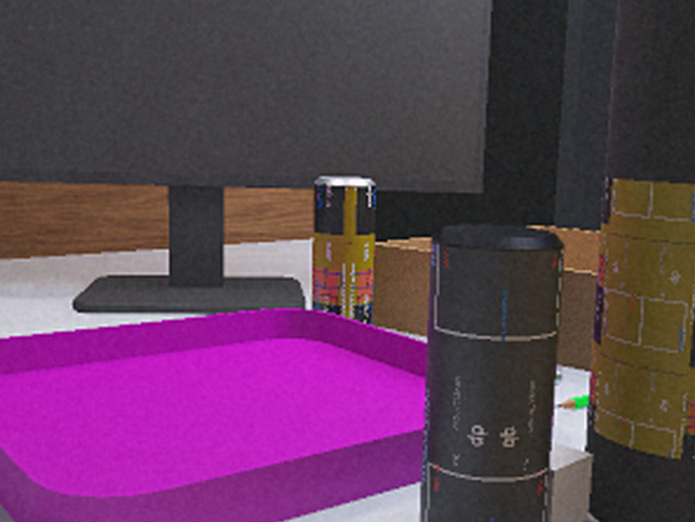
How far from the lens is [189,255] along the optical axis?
904 millimetres

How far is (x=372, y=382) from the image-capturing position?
0.599 metres

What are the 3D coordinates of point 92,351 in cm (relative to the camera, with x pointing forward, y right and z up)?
(63.2, -18.2, -6.5)

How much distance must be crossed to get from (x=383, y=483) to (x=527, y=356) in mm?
125

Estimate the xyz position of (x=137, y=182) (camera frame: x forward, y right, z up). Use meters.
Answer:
(0.879, -0.208, 0.078)

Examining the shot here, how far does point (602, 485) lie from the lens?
1.271ft

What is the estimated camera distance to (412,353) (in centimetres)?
62.2

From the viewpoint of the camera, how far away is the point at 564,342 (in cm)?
66.3

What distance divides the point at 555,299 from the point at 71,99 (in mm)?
654

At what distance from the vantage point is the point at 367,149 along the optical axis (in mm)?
898

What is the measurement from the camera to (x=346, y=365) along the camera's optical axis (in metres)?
0.641

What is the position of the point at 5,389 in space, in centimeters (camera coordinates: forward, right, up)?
(56.5, -21.7, -8.2)

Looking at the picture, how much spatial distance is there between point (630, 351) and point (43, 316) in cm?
58.5

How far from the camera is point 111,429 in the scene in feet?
1.618

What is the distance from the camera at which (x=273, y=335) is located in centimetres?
71.9
